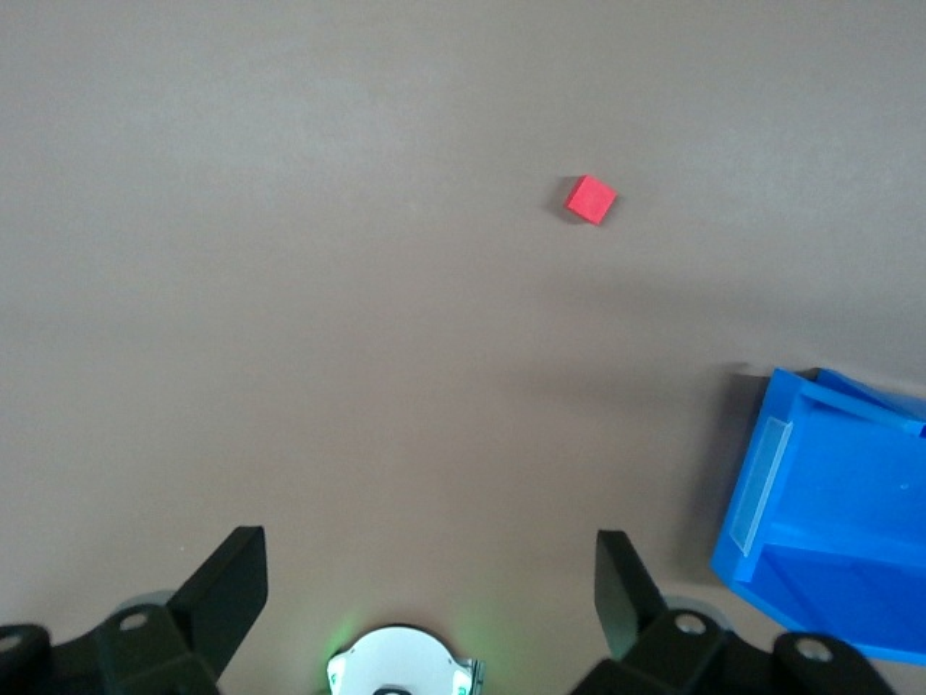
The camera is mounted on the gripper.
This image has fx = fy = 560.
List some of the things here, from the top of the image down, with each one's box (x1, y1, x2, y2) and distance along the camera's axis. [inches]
red cube: [564, 175, 618, 224]; 21.4 in
blue plastic bin: [712, 369, 926, 665]; 25.8 in
white dome device: [327, 626, 483, 695]; 27.8 in

